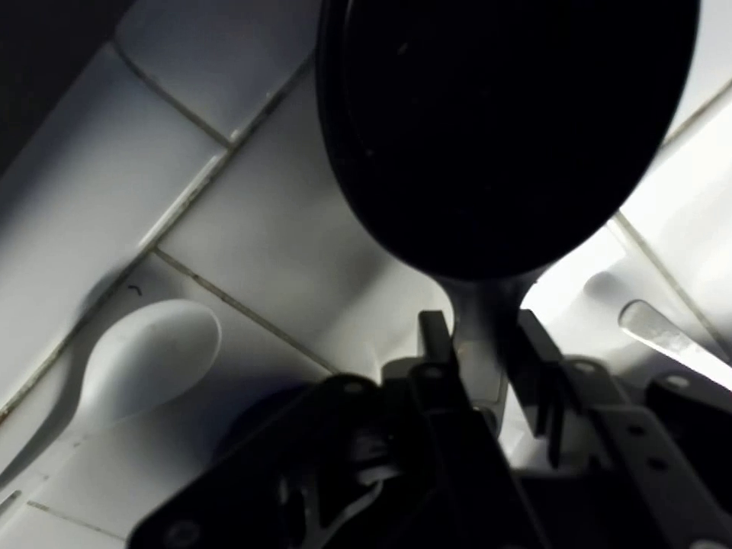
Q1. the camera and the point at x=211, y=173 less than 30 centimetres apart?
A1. Yes

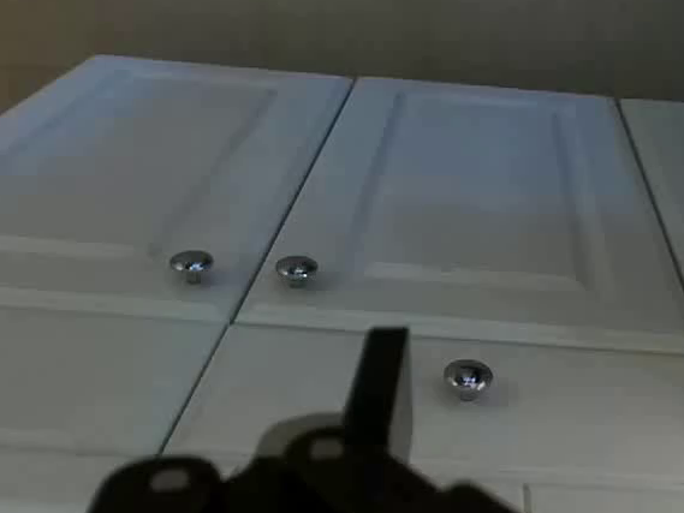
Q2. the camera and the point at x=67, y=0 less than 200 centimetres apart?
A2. Yes

